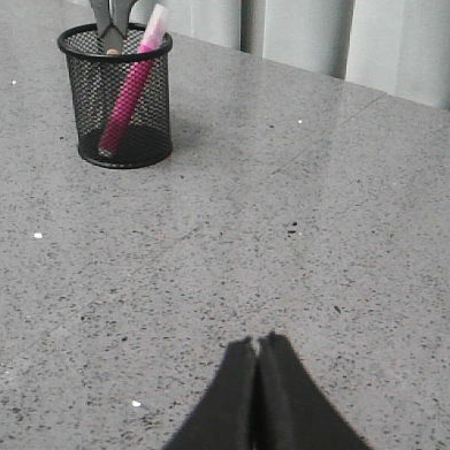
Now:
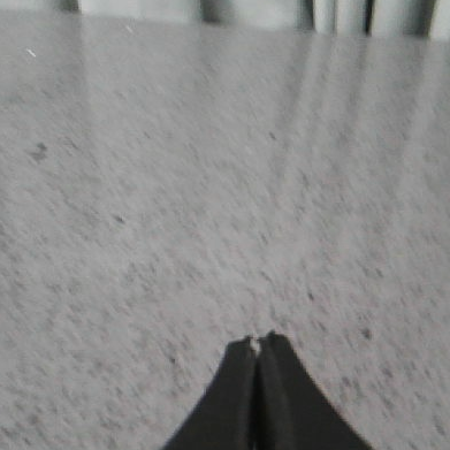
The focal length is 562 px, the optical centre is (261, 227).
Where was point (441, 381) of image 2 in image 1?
out of view
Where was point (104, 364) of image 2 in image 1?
hidden
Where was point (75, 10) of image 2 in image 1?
[340, 75]
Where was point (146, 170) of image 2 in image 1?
[366, 267]
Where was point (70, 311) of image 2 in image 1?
hidden
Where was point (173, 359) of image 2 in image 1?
hidden
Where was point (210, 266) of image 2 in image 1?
[396, 374]
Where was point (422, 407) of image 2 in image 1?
out of view
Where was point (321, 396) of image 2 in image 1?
on the gripper
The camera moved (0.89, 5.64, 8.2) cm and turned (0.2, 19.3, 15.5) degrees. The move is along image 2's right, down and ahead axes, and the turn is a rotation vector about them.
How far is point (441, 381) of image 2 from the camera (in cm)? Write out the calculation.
Same point in image 1: out of view, so can't triangulate
Estimated depth: about 18.9 cm
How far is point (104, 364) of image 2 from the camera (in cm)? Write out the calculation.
Same point in image 1: hidden, so can't triangulate
Estimated depth: about 19.1 cm
